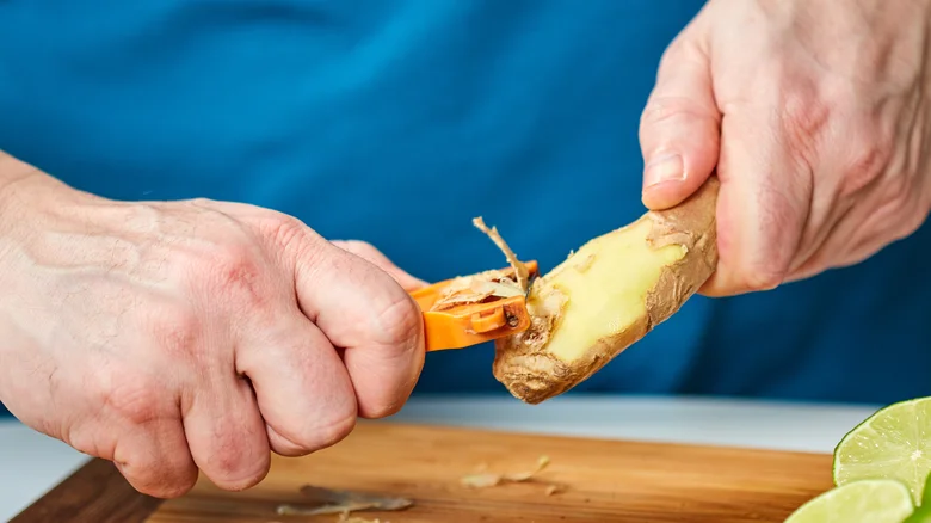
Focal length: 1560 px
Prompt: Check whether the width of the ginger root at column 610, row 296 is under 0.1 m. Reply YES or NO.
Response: YES

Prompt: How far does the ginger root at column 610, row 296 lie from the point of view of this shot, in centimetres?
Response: It's roughly 57.3 cm from the lens.

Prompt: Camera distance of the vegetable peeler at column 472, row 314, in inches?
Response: Roughly 21.1 in from the viewpoint.

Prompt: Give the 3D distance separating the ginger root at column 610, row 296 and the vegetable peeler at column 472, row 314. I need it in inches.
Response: The distance is about 2.5 in.

